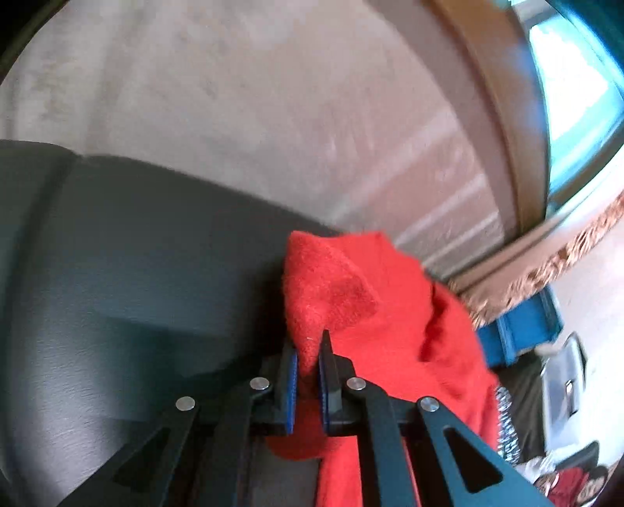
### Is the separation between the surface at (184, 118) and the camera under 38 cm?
Yes.

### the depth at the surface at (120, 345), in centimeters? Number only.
10.2

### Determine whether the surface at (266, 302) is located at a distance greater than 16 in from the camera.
No.

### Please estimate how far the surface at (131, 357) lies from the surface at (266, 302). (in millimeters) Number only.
114

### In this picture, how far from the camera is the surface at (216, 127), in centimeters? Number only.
20.3

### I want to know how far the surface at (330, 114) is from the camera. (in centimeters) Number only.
21.5

